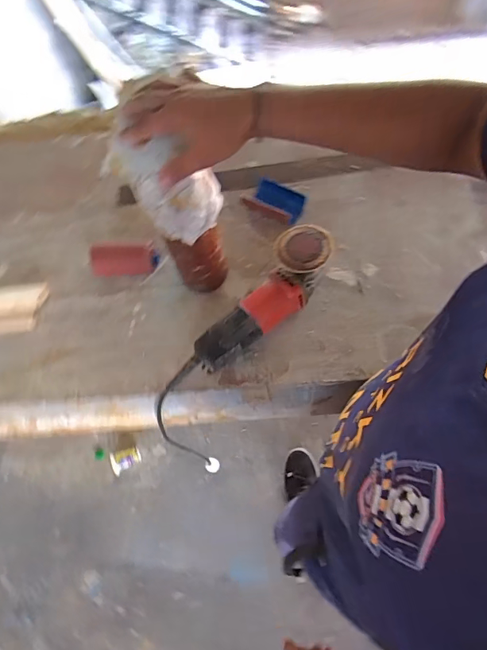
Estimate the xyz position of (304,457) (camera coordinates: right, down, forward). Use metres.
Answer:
(0.181, 0.390, 1.334)

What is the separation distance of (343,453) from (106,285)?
22.21 inches

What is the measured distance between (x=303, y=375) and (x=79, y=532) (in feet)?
3.482

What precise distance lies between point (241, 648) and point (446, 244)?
3.763ft

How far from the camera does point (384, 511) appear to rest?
26.2 centimetres

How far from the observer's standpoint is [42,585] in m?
1.299

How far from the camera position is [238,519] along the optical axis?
1.357 meters

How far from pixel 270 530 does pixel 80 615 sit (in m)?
0.574

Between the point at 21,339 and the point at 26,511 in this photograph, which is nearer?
the point at 21,339

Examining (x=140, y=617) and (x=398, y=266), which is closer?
(x=398, y=266)

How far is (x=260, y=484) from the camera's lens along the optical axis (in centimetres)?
138.6

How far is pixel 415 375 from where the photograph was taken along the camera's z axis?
33.3cm

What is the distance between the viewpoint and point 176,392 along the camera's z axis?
700 millimetres

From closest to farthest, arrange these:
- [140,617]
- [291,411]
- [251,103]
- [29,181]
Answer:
[251,103] < [291,411] < [29,181] < [140,617]

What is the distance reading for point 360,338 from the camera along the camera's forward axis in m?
0.700

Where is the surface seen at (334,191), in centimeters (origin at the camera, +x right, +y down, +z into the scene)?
(16.5, -24.4, 82.4)

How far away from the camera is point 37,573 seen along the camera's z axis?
4.323ft

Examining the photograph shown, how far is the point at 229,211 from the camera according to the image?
0.834 m

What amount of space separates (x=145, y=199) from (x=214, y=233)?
0.386 ft

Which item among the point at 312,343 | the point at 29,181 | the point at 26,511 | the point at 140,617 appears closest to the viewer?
the point at 312,343

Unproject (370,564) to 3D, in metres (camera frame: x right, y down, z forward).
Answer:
(0.076, 0.142, 0.268)

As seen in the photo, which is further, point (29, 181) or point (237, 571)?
point (237, 571)

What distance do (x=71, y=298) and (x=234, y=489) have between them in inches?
33.33
